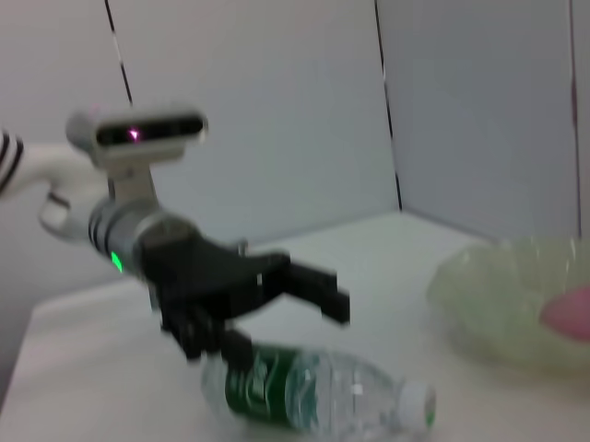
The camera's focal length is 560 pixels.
Distance of the spot at 256,172 from the lens?
889 mm.
Would the spot at 487,76 be farther from the viewpoint than the spot at 357,226? (Y/N)
N.
Seen from the camera, which is farther off, the spot at 467,106 or the spot at 211,120?
The spot at 211,120.
please estimate depth for the spot at 126,90
797 mm.
Please verify whether the lens is less than 400 mm from the spot at 293,91. (Y/N)
N.
In the actual world, the spot at 467,106 is how far from the spot at 211,120?
371 mm.
